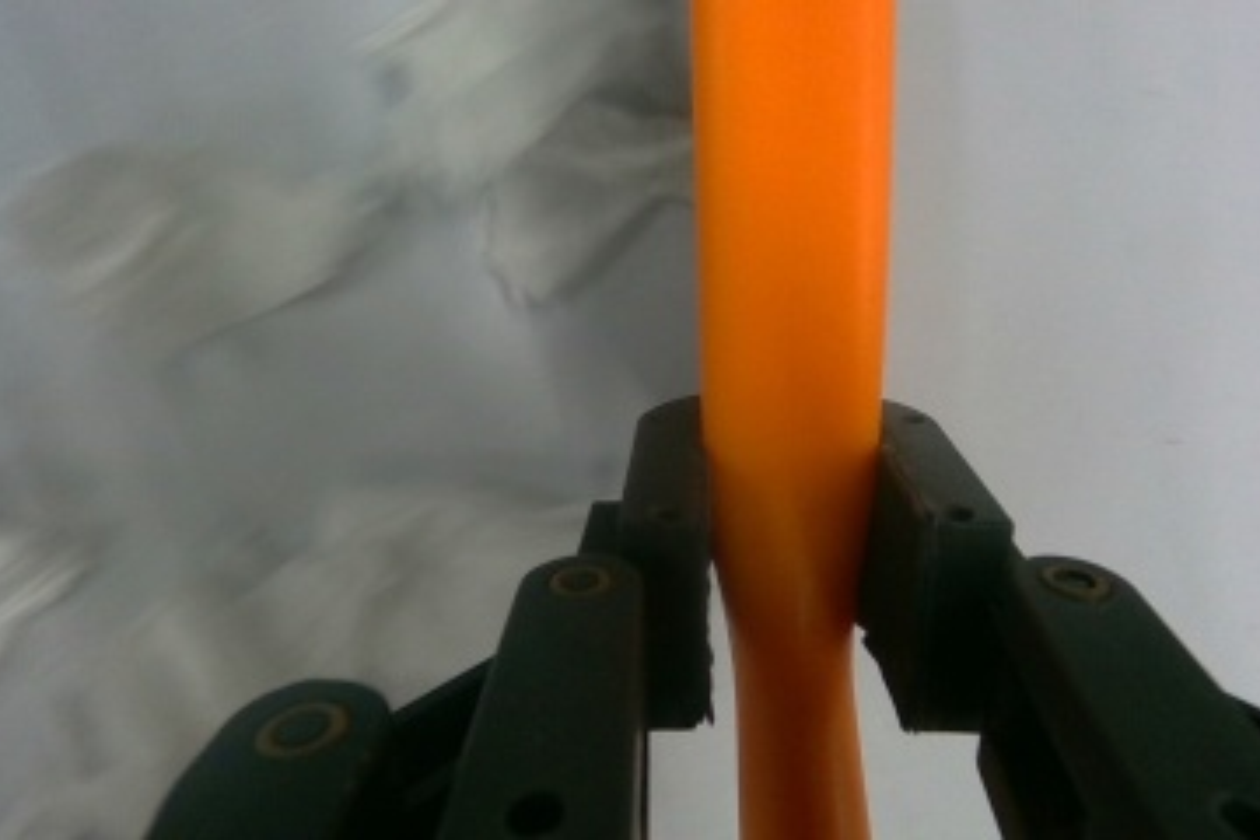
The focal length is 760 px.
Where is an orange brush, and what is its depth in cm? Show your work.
Position in the image: (789, 264)
Endpoints: (701, 420), (880, 420)
Apparent size = 880 - 701 = 179 px
Real size: about 2.1 cm
Depth = focal length * real size / apparent size = 760 * 2.1 / 179 = 8.9 cm
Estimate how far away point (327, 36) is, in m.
0.128
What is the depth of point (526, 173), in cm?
13.7
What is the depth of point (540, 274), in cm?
14.0
